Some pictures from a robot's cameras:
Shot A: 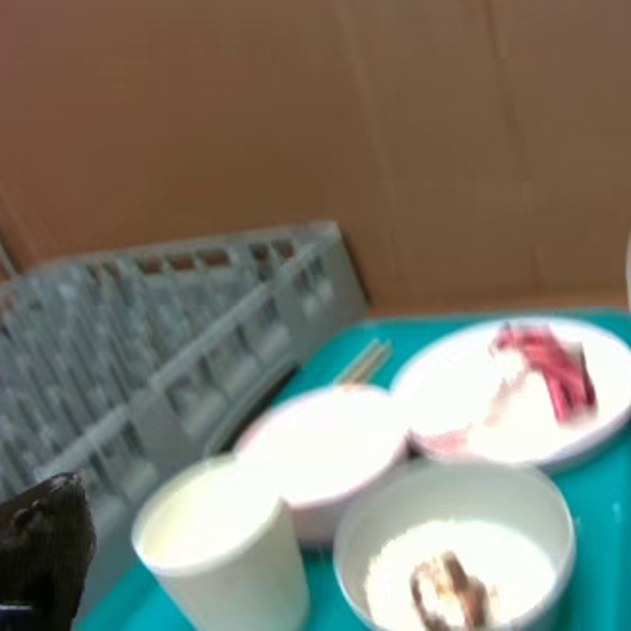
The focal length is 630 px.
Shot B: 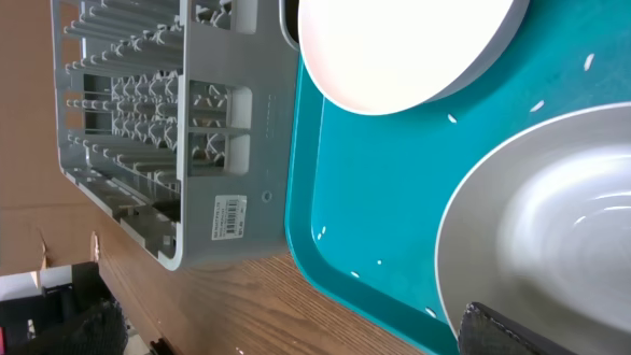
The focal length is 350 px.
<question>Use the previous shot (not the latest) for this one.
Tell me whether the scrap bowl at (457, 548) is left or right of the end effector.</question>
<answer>Measured against the claw, the scrap bowl at (457, 548) lies right.</answer>
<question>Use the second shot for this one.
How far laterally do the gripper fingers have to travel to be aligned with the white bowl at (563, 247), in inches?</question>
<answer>The sideways correction needed to align the end effector with the white bowl at (563, 247) is 4.8 inches to the right.</answer>
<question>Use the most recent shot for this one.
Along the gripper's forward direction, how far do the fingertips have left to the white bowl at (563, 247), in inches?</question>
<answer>Counting only the direction the gripper points, the white bowl at (563, 247) is ahead of the jaw tips by 2.4 inches.</answer>
